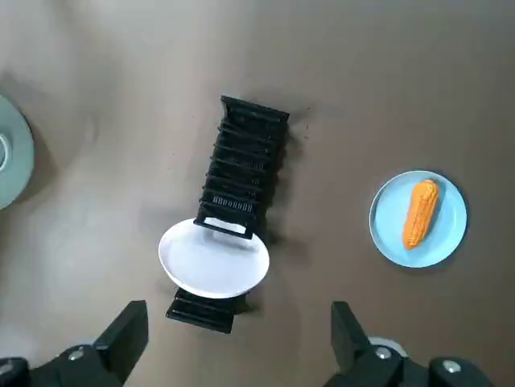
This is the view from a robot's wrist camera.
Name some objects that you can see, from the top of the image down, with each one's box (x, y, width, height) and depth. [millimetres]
1. black dish rack: [167, 96, 122, 238]; 571 mm
2. pale green lid: [0, 96, 35, 114]; 554 mm
3. light blue plate: [369, 171, 98, 97]; 601 mm
4. orange corn cob: [403, 180, 36, 70]; 562 mm
5. white plate: [159, 218, 111, 81]; 526 mm

